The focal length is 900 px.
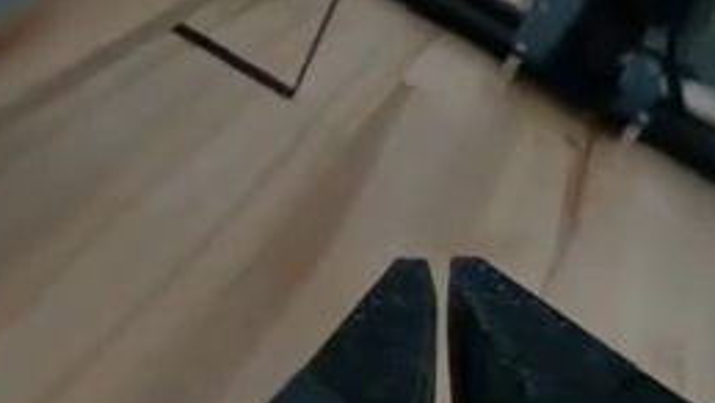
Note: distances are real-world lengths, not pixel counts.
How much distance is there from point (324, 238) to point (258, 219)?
3.6 cm

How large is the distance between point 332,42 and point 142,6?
348mm

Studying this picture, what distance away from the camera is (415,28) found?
69.6 centimetres

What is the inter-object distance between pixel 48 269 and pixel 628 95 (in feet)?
1.579

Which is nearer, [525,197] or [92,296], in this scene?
[92,296]

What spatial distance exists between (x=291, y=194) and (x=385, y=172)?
7.5 cm

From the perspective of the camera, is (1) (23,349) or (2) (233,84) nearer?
(1) (23,349)

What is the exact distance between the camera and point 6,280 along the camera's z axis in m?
0.363

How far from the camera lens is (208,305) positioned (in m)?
0.400

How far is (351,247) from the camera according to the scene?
469 mm

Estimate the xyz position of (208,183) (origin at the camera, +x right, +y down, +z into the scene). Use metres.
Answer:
(-0.076, -0.010, 0.460)

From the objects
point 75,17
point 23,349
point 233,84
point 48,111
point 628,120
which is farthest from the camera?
point 628,120

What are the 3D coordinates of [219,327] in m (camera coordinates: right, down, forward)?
(-0.060, 0.054, 0.393)

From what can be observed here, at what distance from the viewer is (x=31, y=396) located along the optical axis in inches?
13.05

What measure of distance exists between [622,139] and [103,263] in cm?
44.9

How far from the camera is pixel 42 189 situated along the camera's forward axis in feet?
1.339

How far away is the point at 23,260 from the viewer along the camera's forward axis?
1.225 ft

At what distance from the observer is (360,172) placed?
521mm

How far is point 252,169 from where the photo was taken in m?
0.483

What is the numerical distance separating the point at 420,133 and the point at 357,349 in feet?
1.661

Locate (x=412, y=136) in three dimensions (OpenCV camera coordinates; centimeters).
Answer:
(3.5, -4.2, 57.3)

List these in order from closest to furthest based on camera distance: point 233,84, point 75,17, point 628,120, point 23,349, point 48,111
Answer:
point 75,17 < point 23,349 < point 48,111 < point 233,84 < point 628,120

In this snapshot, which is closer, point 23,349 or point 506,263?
point 23,349
